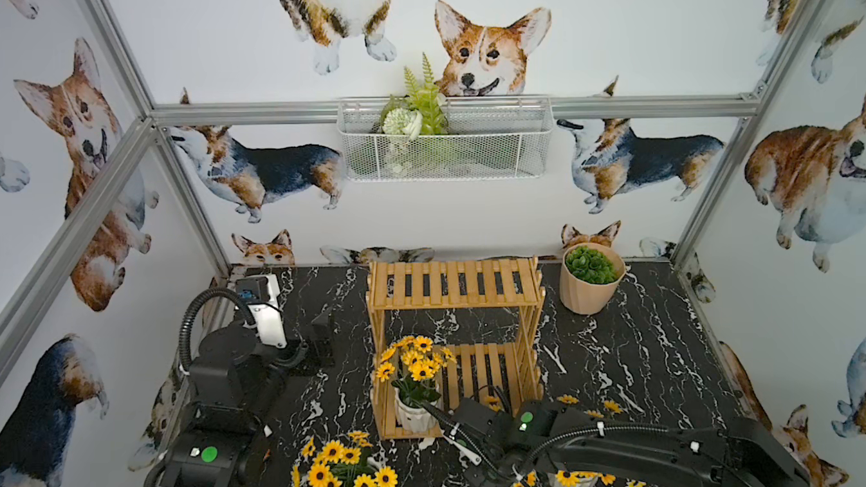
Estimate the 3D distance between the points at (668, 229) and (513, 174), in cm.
52.9
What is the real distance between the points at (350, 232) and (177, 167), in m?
0.40
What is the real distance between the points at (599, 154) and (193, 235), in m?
0.95
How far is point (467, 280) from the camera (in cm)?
82.7
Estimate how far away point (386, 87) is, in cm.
88.8
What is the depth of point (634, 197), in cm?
113.9
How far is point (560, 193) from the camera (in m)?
1.13
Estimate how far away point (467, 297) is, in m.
0.80
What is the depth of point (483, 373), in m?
1.01
